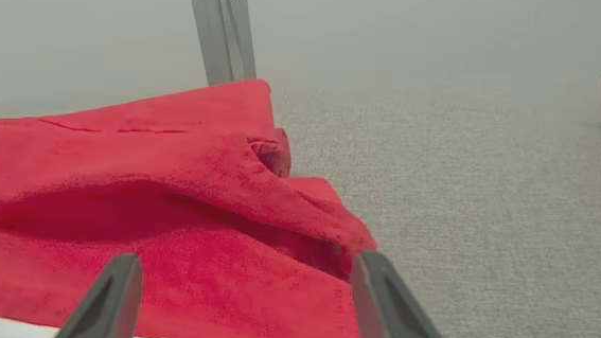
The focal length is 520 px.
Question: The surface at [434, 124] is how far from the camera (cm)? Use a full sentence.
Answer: The distance from the camera to the surface at [434, 124] is 35.2 centimeters.

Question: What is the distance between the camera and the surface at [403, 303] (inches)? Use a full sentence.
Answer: The surface at [403, 303] lies at roughly 3.6 inches from the camera.

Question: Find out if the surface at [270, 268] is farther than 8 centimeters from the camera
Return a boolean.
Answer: true

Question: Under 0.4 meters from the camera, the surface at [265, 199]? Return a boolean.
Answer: true

